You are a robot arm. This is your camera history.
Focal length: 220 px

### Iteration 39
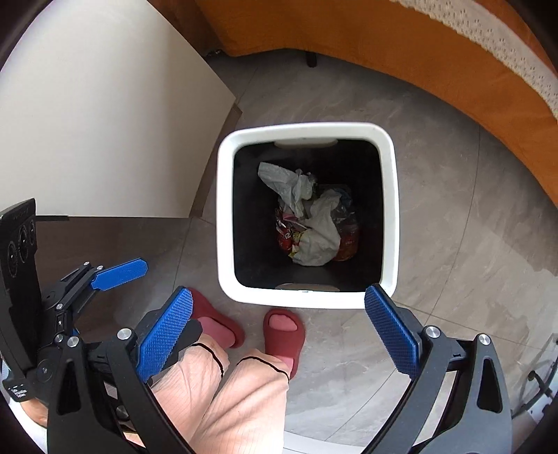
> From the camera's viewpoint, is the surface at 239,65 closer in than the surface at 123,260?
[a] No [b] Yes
[b] Yes

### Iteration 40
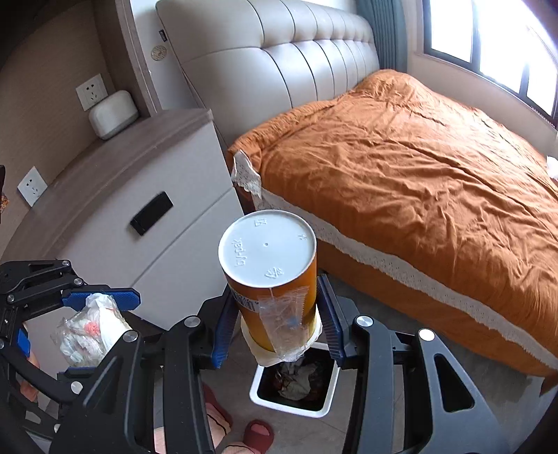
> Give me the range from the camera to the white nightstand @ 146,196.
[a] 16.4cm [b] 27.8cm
[b] 27.8cm
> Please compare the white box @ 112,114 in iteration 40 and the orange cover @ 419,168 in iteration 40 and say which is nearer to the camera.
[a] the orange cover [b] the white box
[b] the white box
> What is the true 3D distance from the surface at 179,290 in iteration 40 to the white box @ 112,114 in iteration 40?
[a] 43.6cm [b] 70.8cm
[a] 43.6cm
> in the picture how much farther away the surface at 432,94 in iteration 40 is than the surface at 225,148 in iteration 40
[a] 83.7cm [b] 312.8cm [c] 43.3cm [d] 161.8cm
[c] 43.3cm
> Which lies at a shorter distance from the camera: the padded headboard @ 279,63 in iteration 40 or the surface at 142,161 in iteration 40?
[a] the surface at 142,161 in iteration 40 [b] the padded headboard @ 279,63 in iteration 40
[a] the surface at 142,161 in iteration 40
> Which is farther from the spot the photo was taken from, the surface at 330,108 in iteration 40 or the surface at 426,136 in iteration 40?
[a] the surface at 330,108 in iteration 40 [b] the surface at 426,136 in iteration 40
[a] the surface at 330,108 in iteration 40
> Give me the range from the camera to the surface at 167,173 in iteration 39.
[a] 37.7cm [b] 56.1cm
[a] 37.7cm
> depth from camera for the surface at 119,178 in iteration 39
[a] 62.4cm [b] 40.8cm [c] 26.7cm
[c] 26.7cm
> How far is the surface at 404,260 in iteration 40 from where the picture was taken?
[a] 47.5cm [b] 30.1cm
[a] 47.5cm
